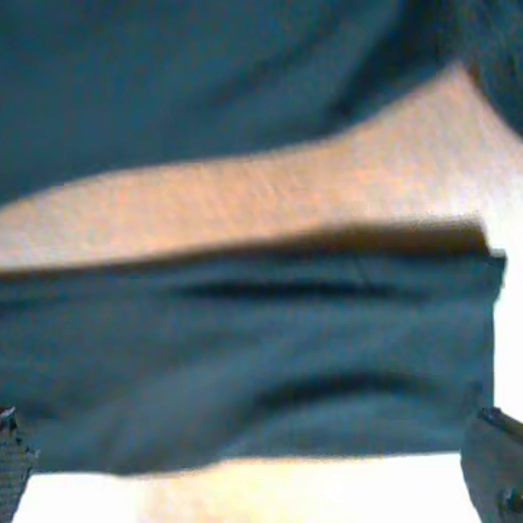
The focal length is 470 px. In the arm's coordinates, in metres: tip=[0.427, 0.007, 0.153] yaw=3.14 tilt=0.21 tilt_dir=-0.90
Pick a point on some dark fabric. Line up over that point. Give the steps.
Dark fabric: at (286, 355)
Where the gripper would land: (287, 248)
Error right in the picture ≈ 0.002 m
Error up in the picture ≈ -0.060 m
Picture right, in the arm's axes = (cos(yaw), sin(yaw)) = (cos(3.14), sin(3.14)) = (-1.000, 0.002)
Picture up, in the arm's axes = (-sin(yaw), cos(yaw)) = (-0.002, -1.000)
Move = error right · picture right + error up · picture up = 0.002 · (-1.000, 0.002) + (-0.060) · (-0.002, -1.000) = (-0.002, 0.060) m
Goal = tip + move = (0.427, 0.007) + (-0.002, 0.060) = (0.425, 0.067) m
Distance to move = √((-0.002)² + 0.060²) = 0.060 m
Lined up before the move (within 0.02 m)? 0.060 ≥ 0.02, so no
